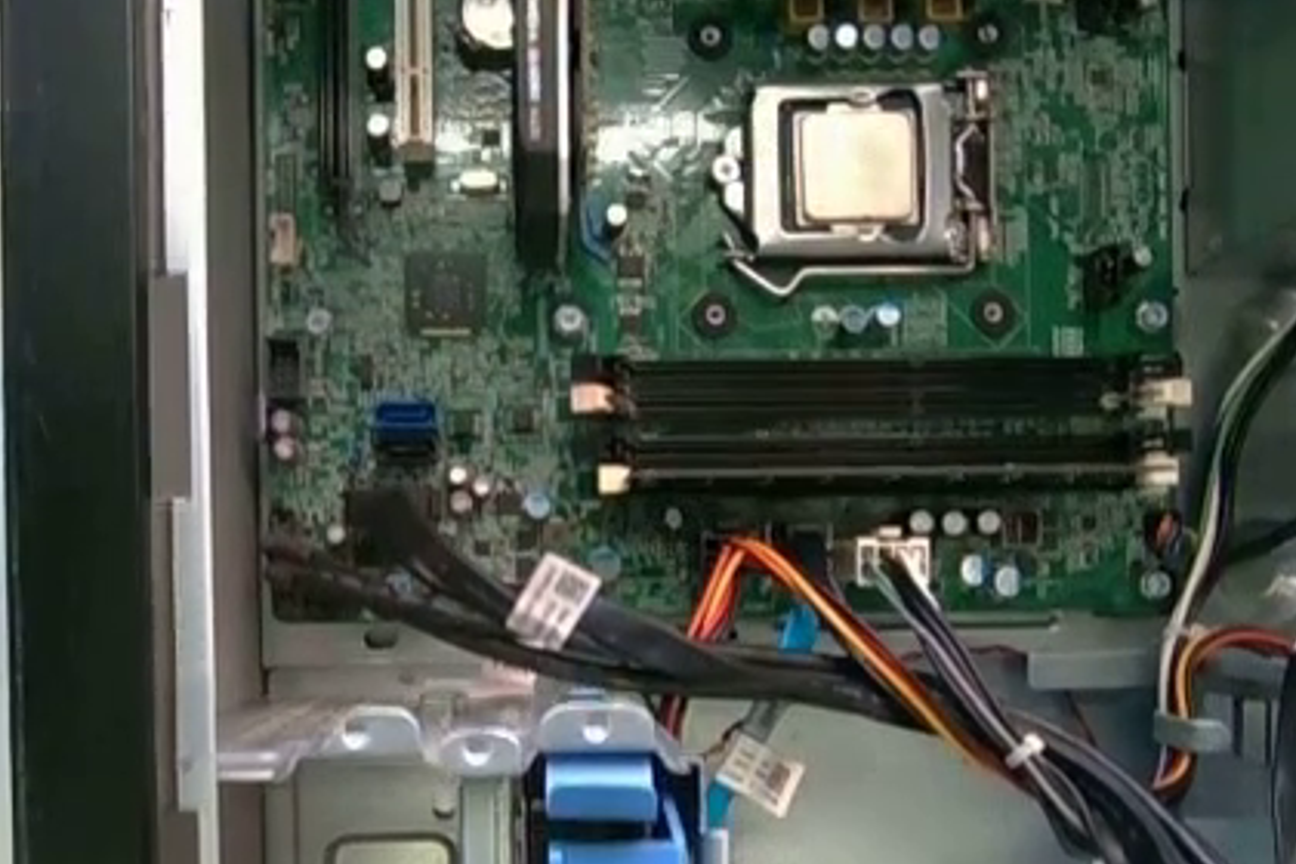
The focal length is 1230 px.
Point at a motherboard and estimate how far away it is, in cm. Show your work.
Location: (720, 202)
Edges: (266, 242), (1171, 242)
Apparent size = 1171 - 266 = 905 px
Real size ≈ 24.4 cm
Distance = focal length * real size / apparent size = 1230 * 24.4 / 905 = 33.2 cm
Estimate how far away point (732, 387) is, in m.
0.319
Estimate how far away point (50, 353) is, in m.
0.166
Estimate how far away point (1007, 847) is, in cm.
34.8
